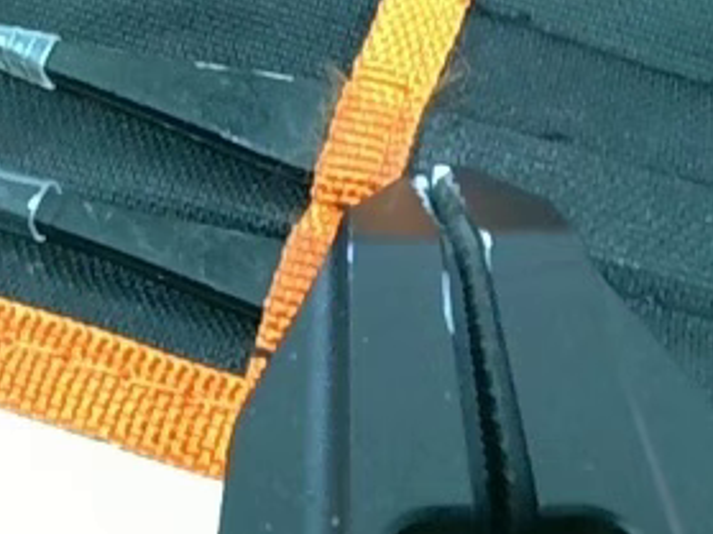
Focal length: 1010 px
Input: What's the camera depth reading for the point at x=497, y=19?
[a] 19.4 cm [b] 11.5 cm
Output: [b] 11.5 cm
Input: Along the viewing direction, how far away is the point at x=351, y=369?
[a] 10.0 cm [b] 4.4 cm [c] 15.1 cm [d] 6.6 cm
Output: [d] 6.6 cm
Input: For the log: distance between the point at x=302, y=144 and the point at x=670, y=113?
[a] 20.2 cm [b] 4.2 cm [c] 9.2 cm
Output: [b] 4.2 cm
